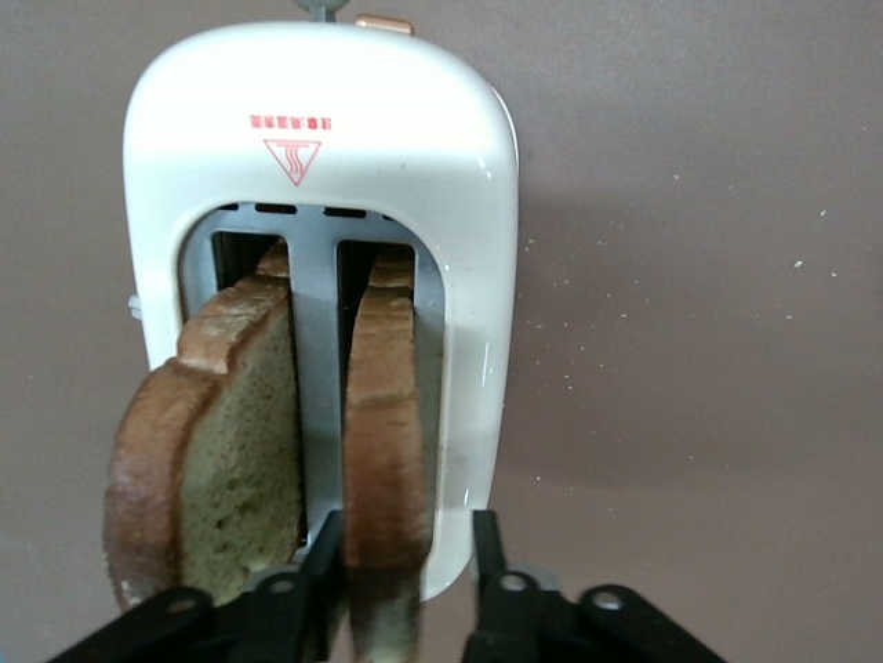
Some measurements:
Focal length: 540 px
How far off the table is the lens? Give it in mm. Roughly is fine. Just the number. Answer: 322
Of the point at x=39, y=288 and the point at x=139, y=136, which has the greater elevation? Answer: point at x=139, y=136
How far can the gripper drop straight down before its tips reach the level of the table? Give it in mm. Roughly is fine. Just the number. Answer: 194
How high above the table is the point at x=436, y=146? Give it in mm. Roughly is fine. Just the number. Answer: 162
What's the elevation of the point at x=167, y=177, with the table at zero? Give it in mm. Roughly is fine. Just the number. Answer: 162
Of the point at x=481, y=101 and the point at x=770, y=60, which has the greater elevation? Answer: point at x=481, y=101
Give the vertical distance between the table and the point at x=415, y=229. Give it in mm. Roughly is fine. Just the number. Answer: 162
